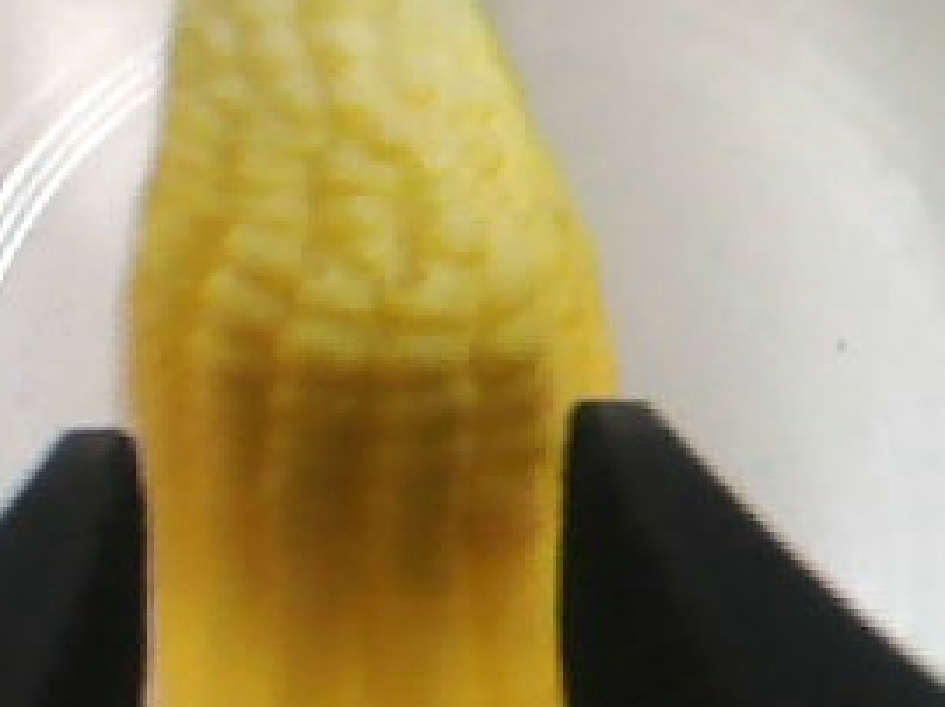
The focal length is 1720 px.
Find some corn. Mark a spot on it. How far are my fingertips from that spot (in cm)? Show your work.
Where the fingertips would meet: at (353, 532), depth ≈ 12.0 cm
Corn: at (365, 306), depth ≈ 13.3 cm
Forward = object depth - fingertip depth = 13.3 - 12.0 = 1.3 cm
Right of the fingertips ≈ 0.1 cm
Down from the fingertips ≈ -1.4 cm
Distance = √(forward² + right² + down²) = √(1.3² + 0.1² + (-1.4)²) = 1.9 cm
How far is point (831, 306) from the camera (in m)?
0.212
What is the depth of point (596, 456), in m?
0.114
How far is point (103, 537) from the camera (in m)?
0.113
